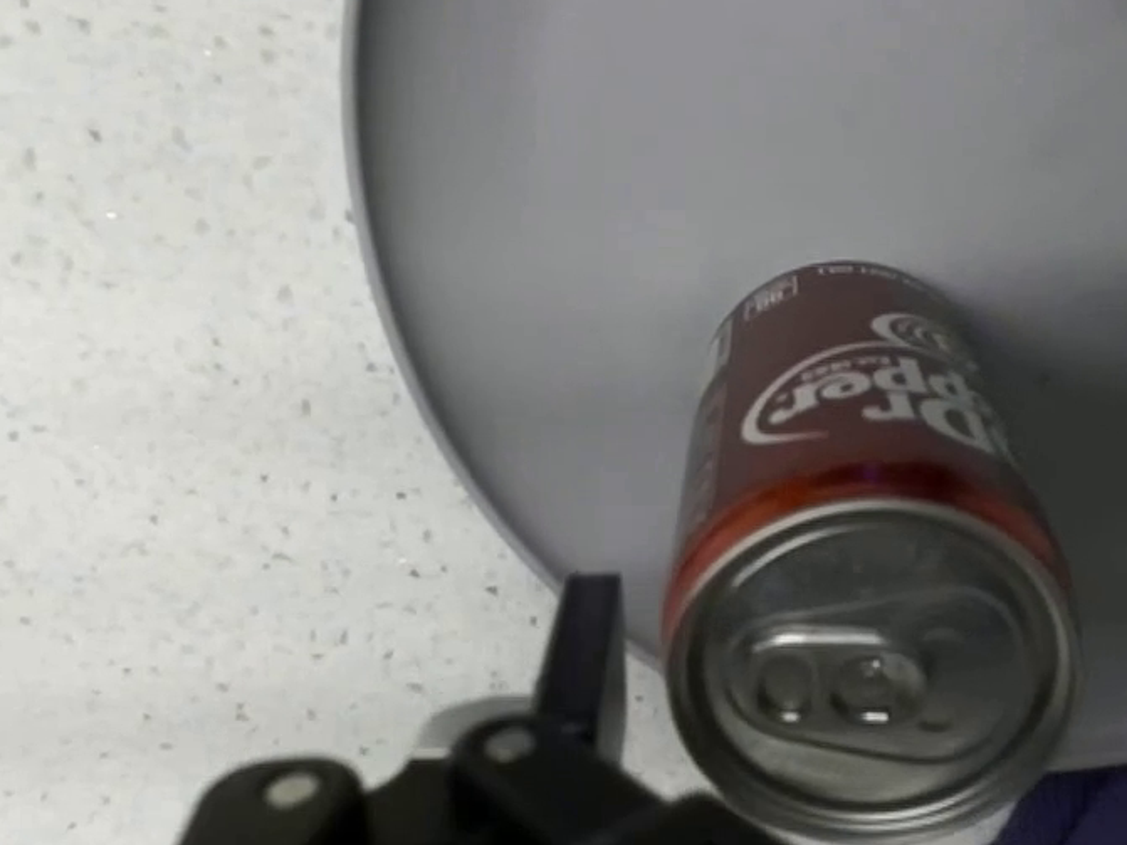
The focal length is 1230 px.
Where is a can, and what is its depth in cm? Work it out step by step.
Position in the image: (865, 612)
Edges: (668, 586), (1043, 517)
Size in the image = sqrt((1043 - 668)**2 + (586 - 517)**2) = 381 px
Physical size ~ 4.9 cm
Distance from the camera = focal length * physical size / size in the image = 1230 * 4.9 / 381 = 15.8 cm
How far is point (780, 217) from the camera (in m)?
0.238
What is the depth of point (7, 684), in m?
0.286
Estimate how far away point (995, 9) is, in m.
0.223
